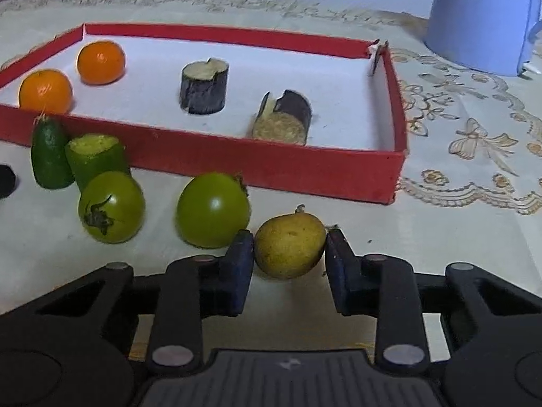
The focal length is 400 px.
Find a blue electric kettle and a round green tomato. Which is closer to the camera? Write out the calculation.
Blue electric kettle: pixel (486, 23), depth ≈ 42.9 cm
Round green tomato: pixel (214, 209), depth ≈ 17.2 cm
Comparison: 17.2 < 42.9
Closer to the camera: round green tomato
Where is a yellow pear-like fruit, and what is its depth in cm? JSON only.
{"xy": [287, 242], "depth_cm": 12.9}
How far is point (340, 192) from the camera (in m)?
0.219
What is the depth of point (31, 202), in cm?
19.3
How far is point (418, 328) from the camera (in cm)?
6.3
